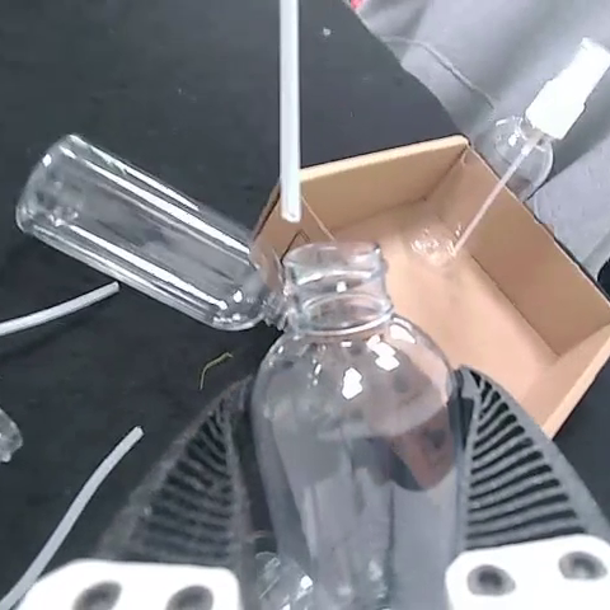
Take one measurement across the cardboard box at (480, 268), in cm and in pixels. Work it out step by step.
Actual span ≈ 17.4 cm
Opposite edges: (324, 165), (609, 354)
Span in pixels = sqrt((609 - 324)^2 + (354 - 165)^2) = 342 px
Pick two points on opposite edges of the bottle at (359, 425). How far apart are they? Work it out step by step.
Actual span ≈ 3.8 cm
Opposite edges: (256, 428), (458, 424)
Span in pixels = sqrt((458 - 256)^2 + (428 - 424)^2) = 202 px
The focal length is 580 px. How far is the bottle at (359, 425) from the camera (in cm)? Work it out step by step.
Distance = focal length * actual span / span in pixels = 580 * 3.8 / 202 = 10.9 cm
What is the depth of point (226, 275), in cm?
23.8
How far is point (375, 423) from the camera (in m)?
0.10
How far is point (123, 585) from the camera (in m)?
0.07
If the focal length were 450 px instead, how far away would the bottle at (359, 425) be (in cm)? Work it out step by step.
Distance = focal length * actual span / span in pixels = 450 * 3.8 / 202 = 8.5 cm
